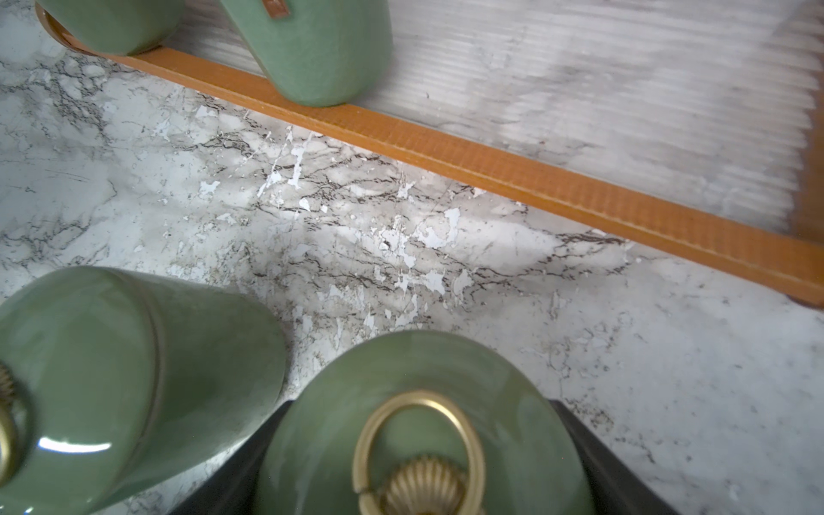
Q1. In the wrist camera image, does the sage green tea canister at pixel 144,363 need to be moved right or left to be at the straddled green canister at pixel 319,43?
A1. right

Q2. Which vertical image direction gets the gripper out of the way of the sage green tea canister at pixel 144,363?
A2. down

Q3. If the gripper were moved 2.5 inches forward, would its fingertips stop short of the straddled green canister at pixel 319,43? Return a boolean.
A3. true

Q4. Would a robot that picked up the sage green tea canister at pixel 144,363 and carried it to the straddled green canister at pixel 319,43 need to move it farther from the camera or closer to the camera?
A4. farther

